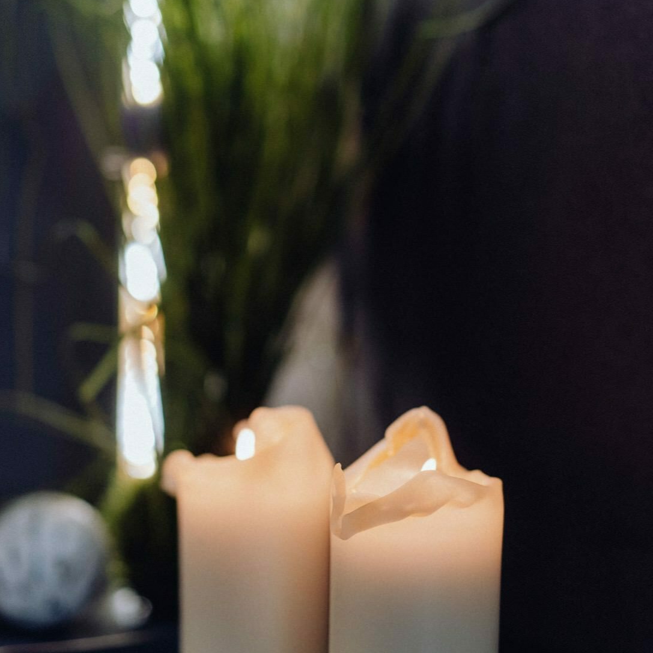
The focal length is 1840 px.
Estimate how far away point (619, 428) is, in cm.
80.0
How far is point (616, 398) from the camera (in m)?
0.802
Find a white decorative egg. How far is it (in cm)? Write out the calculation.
Position in the image: (43, 560)
Edge pixels: (5, 619), (83, 500)
Size in pixels = sqrt((83 - 5)**2 + (619 - 500)**2) = 142 px
Real size ~ 6.8 cm
Depth = focal length * real size / size in pixels = 1840 * 6.8 / 142 = 88.1 cm
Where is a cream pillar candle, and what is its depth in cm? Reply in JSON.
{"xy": [414, 615], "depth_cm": 66.1}
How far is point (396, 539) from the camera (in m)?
0.662
